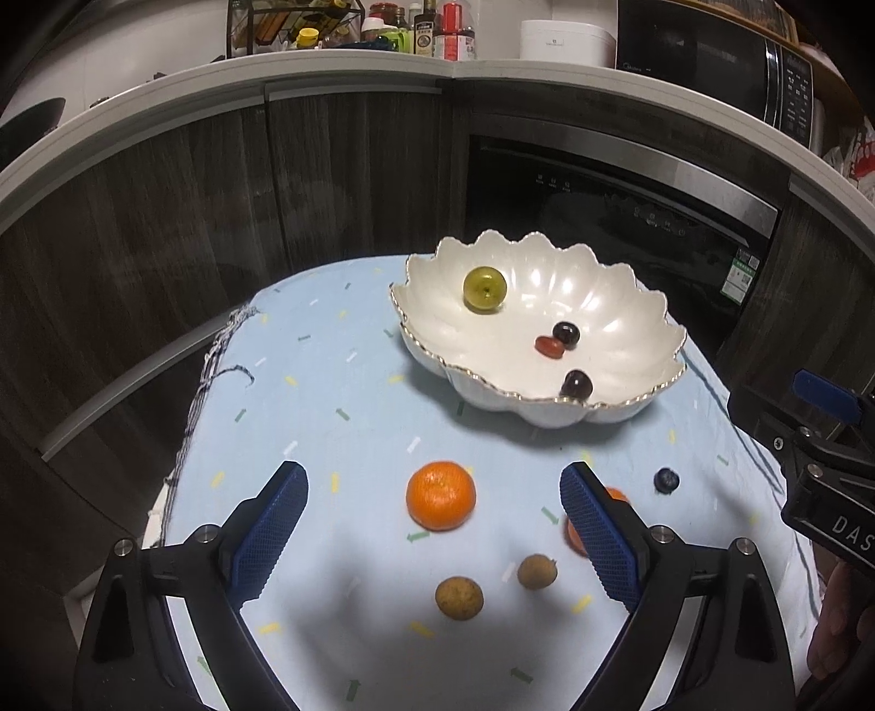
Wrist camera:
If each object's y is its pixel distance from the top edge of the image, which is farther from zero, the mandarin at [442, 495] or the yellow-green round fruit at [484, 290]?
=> the mandarin
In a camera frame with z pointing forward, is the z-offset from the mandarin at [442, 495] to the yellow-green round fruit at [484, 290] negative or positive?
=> positive
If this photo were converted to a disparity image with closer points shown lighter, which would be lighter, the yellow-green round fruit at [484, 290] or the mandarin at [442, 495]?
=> the mandarin
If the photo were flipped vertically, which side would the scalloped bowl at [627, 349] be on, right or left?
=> right
